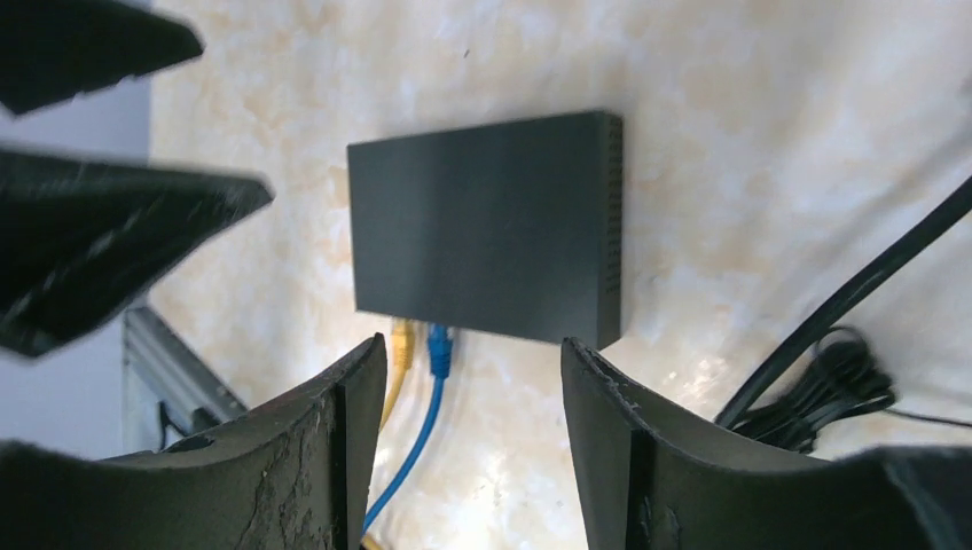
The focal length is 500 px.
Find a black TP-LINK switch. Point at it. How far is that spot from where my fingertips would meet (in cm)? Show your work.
Where the fingertips would meet: pixel (473, 346), depth ≈ 14.9 cm
Black TP-LINK switch: pixel (487, 201), depth ≈ 23.3 cm
Forward = object depth − fingertip depth = 23.3 − 14.9 = 8.4 cm
Right of the fingertips ≈ 0.5 cm
Down from the fingertips ≈ -5.7 cm
Straight-line distance = √(forward² + right² + down²) = √(8.4² + 0.5² + (-5.7)²) = 10.2 cm
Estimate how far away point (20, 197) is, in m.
0.121
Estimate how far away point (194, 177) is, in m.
0.152
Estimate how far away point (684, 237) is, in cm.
20.5
